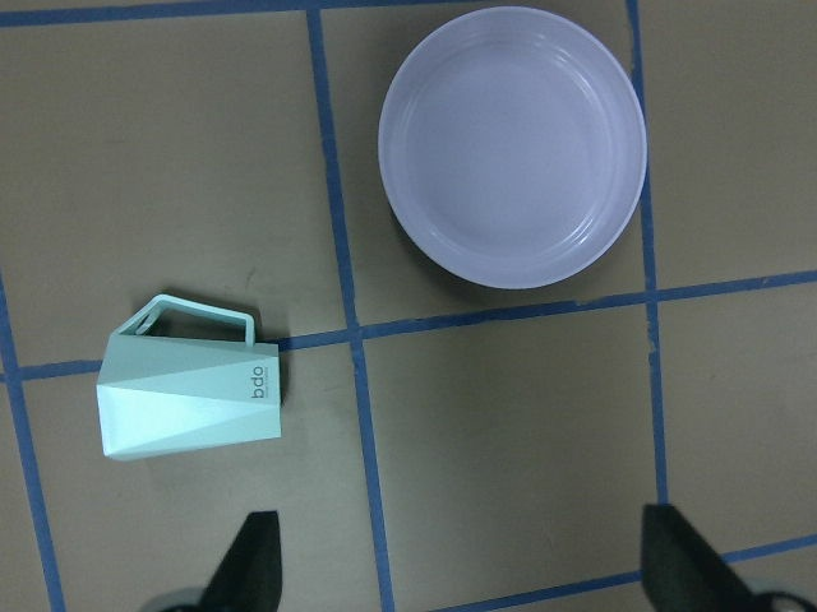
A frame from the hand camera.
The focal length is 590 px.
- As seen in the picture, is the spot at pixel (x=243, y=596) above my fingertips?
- No.
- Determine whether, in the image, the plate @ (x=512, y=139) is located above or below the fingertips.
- The plate @ (x=512, y=139) appears above the fingertips in the image.
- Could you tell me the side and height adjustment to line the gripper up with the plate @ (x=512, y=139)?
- 61 mm right and 151 mm up in the tool frame.
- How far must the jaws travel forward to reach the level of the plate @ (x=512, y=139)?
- Around 304 mm to go.
